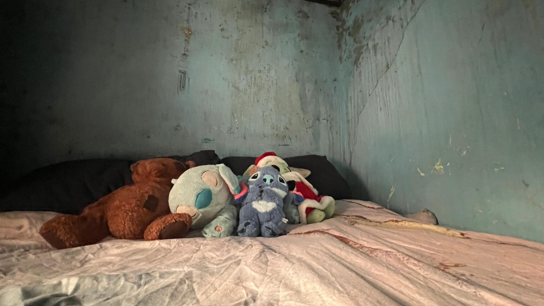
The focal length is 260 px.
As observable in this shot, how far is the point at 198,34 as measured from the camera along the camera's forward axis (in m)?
1.99

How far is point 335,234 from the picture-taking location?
0.88 m

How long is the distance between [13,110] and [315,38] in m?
2.19

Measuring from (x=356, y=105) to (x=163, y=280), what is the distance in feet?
5.80

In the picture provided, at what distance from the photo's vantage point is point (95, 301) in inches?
18.5

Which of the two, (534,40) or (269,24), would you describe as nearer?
(534,40)

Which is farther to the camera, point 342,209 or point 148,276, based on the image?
point 342,209

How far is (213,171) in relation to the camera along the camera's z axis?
3.40 ft

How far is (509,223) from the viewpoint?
91cm

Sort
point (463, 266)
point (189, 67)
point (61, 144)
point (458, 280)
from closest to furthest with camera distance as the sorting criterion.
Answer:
point (458, 280)
point (463, 266)
point (61, 144)
point (189, 67)

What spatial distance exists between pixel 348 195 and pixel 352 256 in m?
1.06

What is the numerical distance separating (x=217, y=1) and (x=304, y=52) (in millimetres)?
812

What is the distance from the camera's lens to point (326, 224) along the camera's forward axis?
105 cm

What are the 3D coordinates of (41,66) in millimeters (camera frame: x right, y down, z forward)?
(-1473, -554, 1668)

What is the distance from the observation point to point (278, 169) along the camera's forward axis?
123cm

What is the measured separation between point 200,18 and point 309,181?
4.98 ft

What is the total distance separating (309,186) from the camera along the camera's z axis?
1.26 meters

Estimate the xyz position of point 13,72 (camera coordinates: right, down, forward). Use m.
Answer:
(-1.60, -0.50, 1.62)

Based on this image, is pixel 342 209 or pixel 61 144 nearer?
pixel 342 209

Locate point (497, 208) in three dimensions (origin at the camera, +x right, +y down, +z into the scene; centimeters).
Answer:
(83, 21, 95)

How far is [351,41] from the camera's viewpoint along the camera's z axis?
6.83ft

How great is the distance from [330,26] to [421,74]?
1.25 metres

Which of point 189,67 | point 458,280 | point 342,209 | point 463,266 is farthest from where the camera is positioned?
point 189,67
